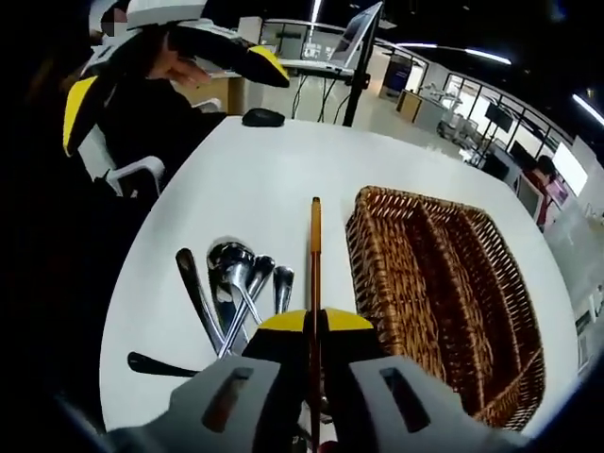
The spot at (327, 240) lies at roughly 8.6 inches from the camera.
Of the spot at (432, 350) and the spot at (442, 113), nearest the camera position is the spot at (432, 350).
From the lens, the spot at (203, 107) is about 26.4 inches away.
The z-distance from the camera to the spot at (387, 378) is 1.9 inches.
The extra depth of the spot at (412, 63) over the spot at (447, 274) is 146.5 inches.
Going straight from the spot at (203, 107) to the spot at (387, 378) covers 38.2 inches.
